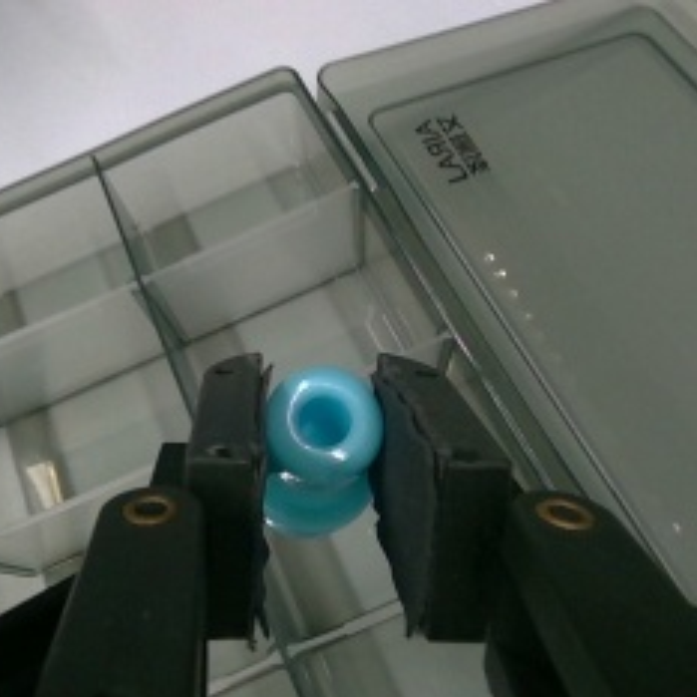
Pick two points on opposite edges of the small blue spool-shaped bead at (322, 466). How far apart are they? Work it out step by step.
Actual span ≈ 2.5 cm
Opposite edges: (320, 534), (326, 370)
Span in the image = √((326 − 320)² + (534 − 370)²) = 164 px
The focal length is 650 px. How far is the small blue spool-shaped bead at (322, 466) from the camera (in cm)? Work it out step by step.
Depth = focal length × actual span / span in the image = 650 × 2.5 / 164 = 9.9 cm
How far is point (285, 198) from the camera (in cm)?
22.4
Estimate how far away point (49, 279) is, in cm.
22.5
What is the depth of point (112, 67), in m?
0.264
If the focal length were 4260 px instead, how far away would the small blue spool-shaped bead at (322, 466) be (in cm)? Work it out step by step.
Depth = focal length × actual span / span in the image = 4260 × 2.5 / 164 = 64.9 cm
